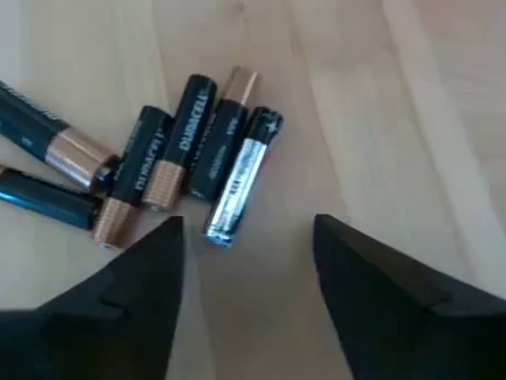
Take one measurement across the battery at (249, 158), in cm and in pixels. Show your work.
Actual size ≈ 4.3 cm
Endpoints: (214, 243), (270, 109)
Size in the image = √((270 - 214)² + (243 - 109)²) = 145 px
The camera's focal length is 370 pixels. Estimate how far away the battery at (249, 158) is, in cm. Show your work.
Distance = focal length · actual size / size in the image = 370 · 4.3 / 145 = 11.0 cm
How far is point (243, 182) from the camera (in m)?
0.11
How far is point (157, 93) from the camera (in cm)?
12.2
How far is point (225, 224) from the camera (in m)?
0.10
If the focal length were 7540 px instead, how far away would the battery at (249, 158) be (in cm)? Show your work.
Distance = focal length · actual size / size in the image = 7540 · 4.3 / 145 = 223.6 cm
